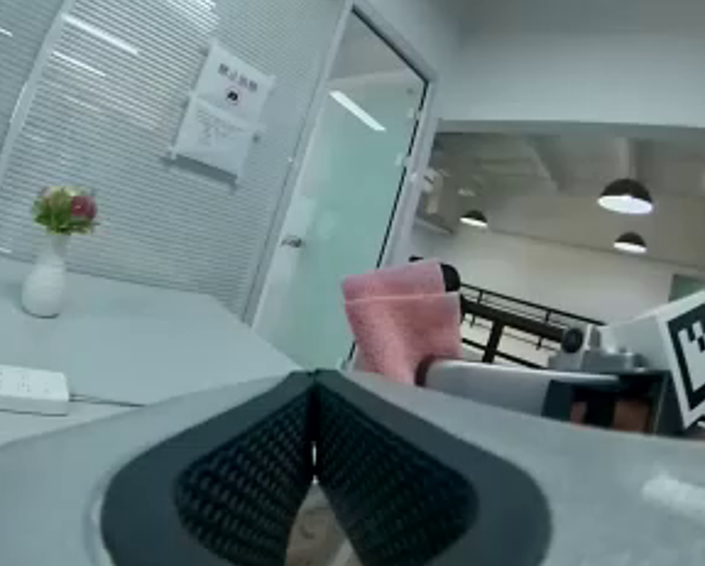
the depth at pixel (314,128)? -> The camera is 169.7 centimetres from pixel (314,128).
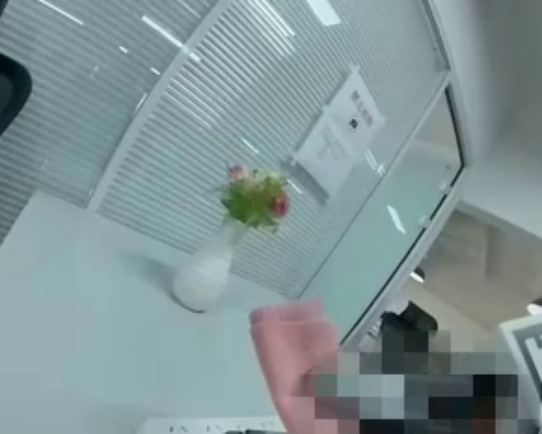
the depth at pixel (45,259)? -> The camera is 36.8 centimetres from pixel (45,259).
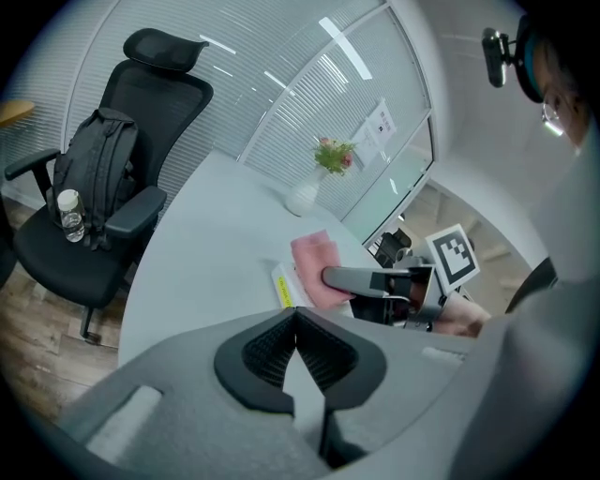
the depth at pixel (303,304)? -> The camera is 16.4 centimetres from pixel (303,304).
